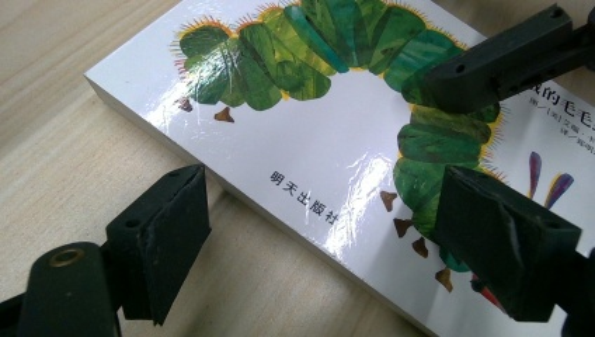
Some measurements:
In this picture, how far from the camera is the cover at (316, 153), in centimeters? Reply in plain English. From the lens, the cover at (316, 153) is about 10.2 cm away.
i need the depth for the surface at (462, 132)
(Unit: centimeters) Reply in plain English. From the viewpoint of this photo, the surface at (462, 132) is 11.6 cm away.
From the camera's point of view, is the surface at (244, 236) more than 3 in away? yes
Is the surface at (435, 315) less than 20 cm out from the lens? yes
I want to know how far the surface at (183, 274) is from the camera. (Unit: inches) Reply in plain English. Looking through the camera, the surface at (183, 274) is about 2.8 in away.
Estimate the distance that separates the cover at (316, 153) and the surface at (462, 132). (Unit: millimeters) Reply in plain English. The direct distance between the cover at (316, 153) and the surface at (462, 132) works out to 59 mm.
